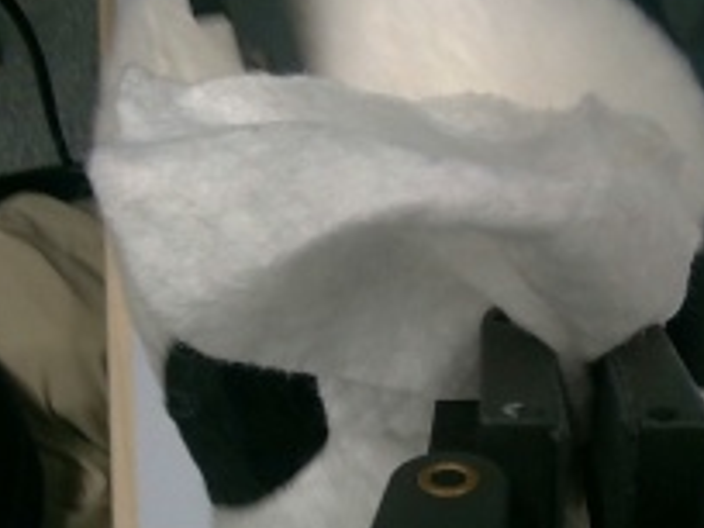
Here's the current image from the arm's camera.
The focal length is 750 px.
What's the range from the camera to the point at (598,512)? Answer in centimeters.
8.2 centimeters

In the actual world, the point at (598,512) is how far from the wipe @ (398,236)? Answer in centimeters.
4.0 centimeters

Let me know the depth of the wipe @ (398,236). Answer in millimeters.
86 millimeters

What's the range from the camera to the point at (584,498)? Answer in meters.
0.089 meters

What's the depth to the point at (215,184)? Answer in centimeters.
8.8 centimeters

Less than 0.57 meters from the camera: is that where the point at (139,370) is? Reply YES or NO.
YES

